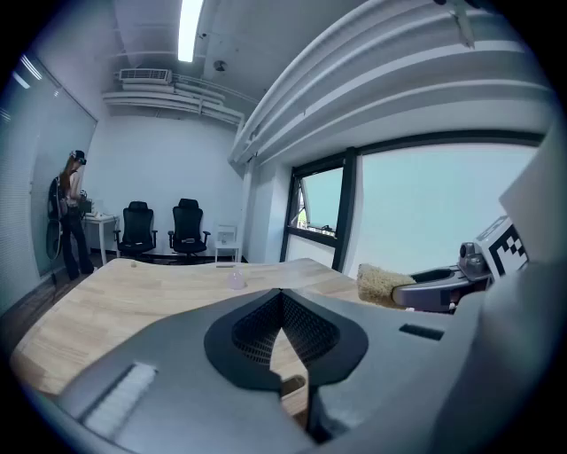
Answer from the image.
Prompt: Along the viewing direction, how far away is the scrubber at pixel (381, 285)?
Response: 0.16 m.

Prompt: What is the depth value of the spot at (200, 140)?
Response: 2.09 m.

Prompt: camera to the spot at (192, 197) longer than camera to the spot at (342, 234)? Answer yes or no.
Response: Yes.

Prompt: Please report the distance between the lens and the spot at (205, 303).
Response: 0.40 m.

